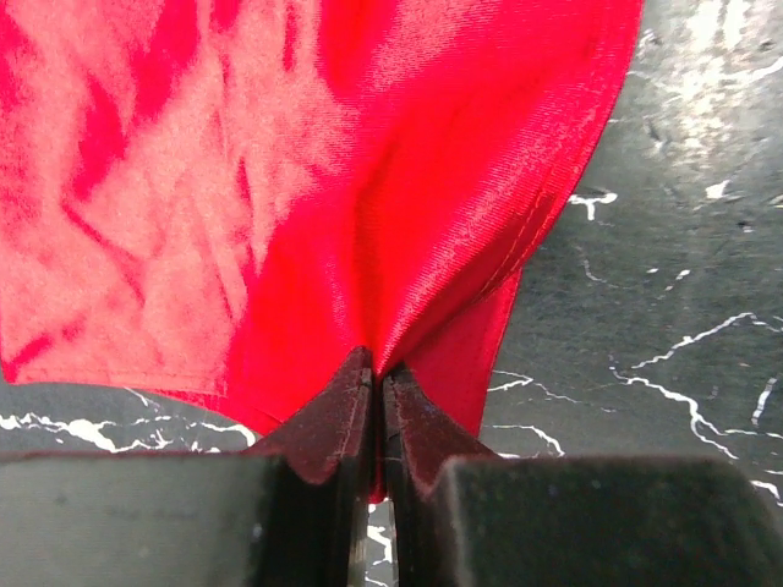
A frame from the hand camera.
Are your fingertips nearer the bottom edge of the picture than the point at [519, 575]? No.
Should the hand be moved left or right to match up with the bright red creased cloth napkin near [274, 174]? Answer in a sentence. That's left.
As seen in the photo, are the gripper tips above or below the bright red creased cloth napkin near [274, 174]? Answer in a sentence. In the photo, the gripper tips are below the bright red creased cloth napkin near [274, 174].
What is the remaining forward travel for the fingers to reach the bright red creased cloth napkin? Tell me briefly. 6.4 centimeters forward.
